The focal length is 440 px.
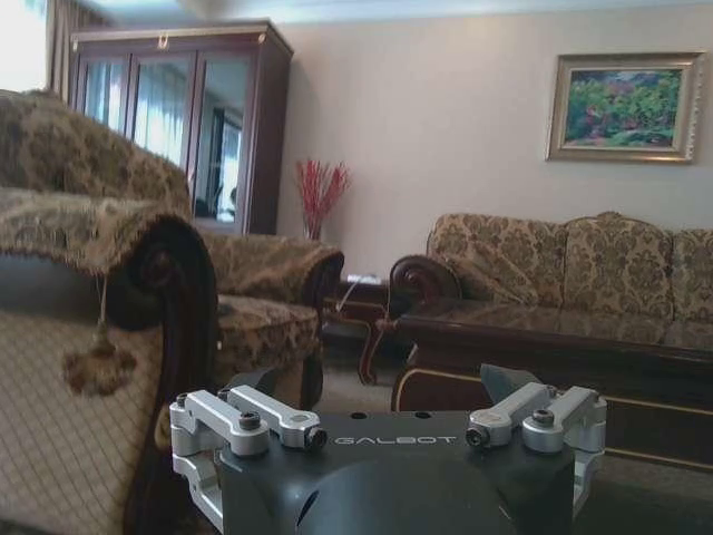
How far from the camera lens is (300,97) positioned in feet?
9.99

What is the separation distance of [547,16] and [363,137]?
4.388 feet

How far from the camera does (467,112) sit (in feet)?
9.12

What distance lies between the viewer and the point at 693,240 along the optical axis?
87.96 inches

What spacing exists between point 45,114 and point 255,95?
65.99 inches

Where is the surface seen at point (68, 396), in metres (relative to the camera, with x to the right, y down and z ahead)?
(-0.527, 0.221, 0.790)

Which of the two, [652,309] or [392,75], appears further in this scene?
[392,75]

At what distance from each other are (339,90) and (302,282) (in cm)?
200.4

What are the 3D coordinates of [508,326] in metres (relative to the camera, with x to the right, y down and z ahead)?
(0.279, 0.096, 0.814)

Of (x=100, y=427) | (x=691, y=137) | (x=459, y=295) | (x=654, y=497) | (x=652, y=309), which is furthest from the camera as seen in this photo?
(x=691, y=137)

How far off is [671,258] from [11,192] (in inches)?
105.84

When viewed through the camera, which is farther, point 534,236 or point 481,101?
point 481,101

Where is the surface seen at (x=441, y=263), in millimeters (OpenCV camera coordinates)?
(376, -48, 1983)

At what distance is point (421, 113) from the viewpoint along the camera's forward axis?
2.85 m

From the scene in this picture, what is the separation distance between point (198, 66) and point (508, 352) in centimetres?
278.6

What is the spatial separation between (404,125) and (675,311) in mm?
1869

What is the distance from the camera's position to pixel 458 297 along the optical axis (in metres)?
1.99

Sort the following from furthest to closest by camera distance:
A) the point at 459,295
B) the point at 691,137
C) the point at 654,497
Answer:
1. the point at 691,137
2. the point at 459,295
3. the point at 654,497

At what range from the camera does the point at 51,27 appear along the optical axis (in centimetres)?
296.7

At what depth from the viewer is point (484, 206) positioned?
2.75 meters

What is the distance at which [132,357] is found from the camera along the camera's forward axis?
25.72 inches

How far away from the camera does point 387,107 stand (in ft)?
9.52

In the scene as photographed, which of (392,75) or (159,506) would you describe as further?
(392,75)
